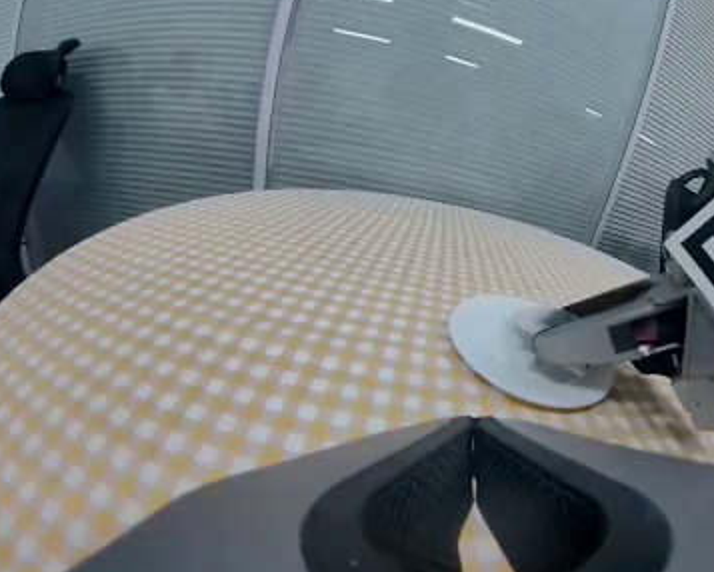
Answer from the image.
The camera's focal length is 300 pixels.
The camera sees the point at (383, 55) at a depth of sixty-five centimetres.
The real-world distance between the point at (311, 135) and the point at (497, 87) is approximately fifty-one centimetres.
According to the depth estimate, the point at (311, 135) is seventy-seven centimetres from the camera.
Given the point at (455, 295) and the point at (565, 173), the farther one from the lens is the point at (565, 173).
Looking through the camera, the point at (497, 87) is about sixty-five centimetres away.
